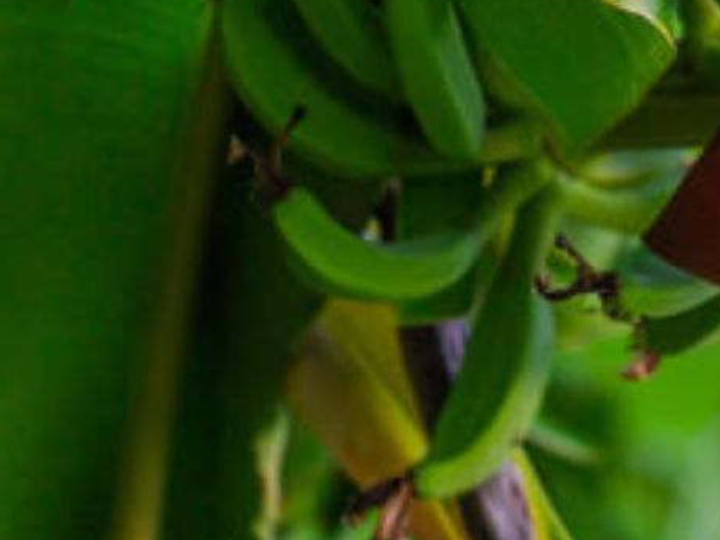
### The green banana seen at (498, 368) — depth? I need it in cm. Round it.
In this image, the depth of the green banana seen at (498, 368) is roughly 124 centimeters.

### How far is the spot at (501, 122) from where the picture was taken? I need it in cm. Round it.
Judging by eye, the spot at (501, 122) is 123 centimeters from the camera.

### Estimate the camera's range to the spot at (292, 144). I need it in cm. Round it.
The spot at (292, 144) lies at roughly 124 centimeters from the camera.

